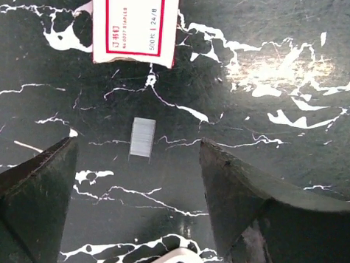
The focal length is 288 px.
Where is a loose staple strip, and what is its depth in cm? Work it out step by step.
Pixel: (141, 138)
Edges: (130, 136), (152, 140)
Size in pixels = sqrt((152 - 130)^2 + (140 - 136)^2) = 22 px
Real size: about 1.3 cm
Depth = focal length * real size / size in pixels = 288 * 1.3 / 22 = 17.0 cm
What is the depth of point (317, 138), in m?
0.159
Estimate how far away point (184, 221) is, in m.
0.193
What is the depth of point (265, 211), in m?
0.073
